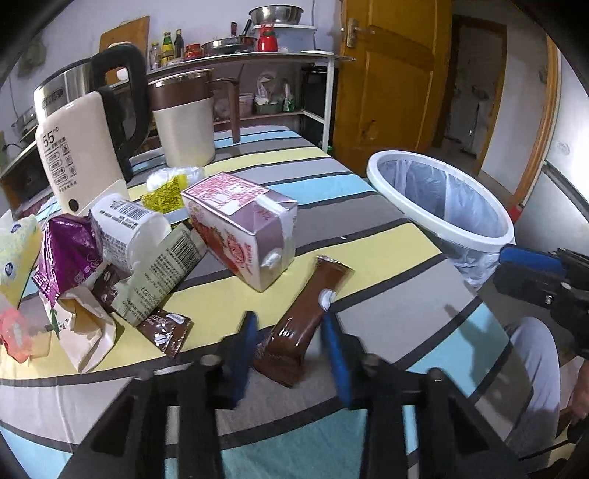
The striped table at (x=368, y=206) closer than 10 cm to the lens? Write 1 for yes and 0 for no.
0
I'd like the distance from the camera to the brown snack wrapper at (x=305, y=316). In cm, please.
Approximately 11.8 cm.
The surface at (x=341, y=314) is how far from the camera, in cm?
Approximately 13.3 cm.
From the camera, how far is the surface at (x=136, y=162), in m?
Approximately 0.315 m.
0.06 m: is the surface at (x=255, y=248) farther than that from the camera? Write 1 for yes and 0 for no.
1
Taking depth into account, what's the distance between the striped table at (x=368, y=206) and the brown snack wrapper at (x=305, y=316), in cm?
Approximately 14.5 cm.
